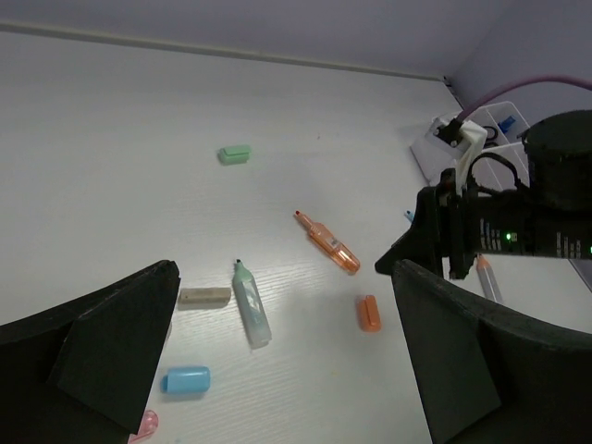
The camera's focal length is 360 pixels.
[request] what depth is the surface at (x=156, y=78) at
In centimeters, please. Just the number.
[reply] 55.1
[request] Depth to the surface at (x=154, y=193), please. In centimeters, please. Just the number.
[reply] 44.7
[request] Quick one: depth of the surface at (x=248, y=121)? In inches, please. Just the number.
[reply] 22.6
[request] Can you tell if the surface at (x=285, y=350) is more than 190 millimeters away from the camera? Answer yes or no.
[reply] Yes
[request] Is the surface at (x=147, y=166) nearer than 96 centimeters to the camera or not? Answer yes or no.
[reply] Yes
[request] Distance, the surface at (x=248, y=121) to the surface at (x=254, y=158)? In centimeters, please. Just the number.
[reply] 7.7
